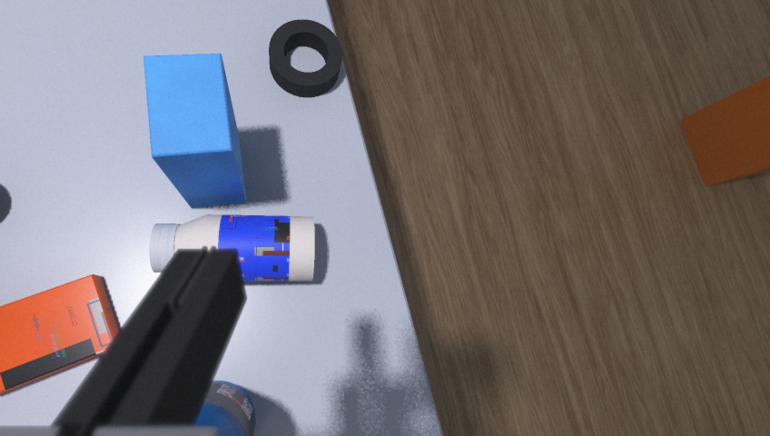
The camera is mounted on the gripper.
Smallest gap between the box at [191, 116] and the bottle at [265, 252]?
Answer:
about 1 cm
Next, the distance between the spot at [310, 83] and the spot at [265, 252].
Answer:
about 13 cm
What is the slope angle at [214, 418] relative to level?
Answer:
about 66 deg
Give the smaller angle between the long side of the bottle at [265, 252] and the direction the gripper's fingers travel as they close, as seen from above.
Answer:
about 1 deg
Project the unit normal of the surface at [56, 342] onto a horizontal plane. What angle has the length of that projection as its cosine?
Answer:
about 90 deg
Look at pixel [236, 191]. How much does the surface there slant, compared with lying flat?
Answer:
about 90 deg
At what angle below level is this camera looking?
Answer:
about 73 deg
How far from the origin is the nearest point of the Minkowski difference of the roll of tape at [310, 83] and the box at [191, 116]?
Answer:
about 5 cm
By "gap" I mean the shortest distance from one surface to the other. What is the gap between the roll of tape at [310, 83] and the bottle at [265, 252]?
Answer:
about 10 cm
